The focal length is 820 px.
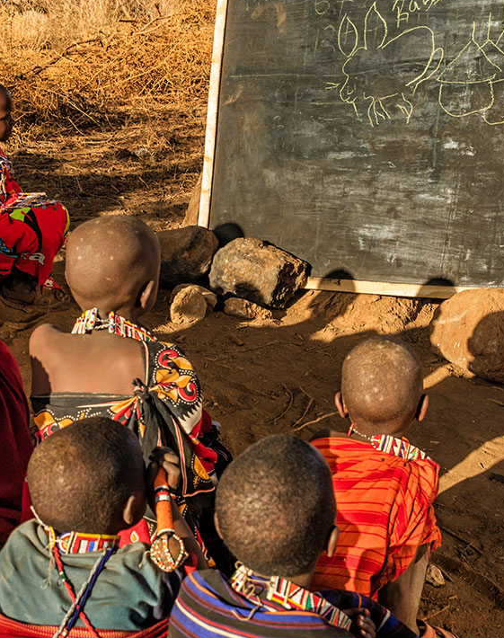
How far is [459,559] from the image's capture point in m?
2.79

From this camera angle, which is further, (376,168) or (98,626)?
(376,168)

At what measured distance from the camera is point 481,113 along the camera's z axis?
13.7ft

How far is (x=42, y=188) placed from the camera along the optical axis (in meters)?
6.25

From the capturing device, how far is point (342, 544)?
208 centimetres

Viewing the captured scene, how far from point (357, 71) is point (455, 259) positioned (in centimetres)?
115

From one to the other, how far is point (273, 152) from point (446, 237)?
3.70 ft

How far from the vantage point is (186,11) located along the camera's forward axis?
9769mm

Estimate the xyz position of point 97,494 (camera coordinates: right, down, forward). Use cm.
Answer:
(-31, 35, 163)

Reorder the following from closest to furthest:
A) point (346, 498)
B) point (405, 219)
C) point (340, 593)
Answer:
point (340, 593) → point (346, 498) → point (405, 219)

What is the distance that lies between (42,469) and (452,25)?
3.47 m

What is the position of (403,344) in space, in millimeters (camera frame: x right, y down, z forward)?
(419, 72, 2268)

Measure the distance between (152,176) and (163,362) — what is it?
4504 millimetres

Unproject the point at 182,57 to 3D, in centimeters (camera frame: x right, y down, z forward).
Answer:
(-73, -275, 891)

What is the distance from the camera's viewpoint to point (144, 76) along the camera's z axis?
28.5ft

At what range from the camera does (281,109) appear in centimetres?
472

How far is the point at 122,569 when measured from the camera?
5.80 ft

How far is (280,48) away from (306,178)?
747 millimetres

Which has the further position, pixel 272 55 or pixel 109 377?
pixel 272 55

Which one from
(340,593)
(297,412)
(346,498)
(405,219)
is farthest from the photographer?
(405,219)

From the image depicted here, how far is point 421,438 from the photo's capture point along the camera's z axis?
353cm

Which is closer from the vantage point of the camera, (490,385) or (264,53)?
(490,385)

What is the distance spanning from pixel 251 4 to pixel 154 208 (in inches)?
63.9
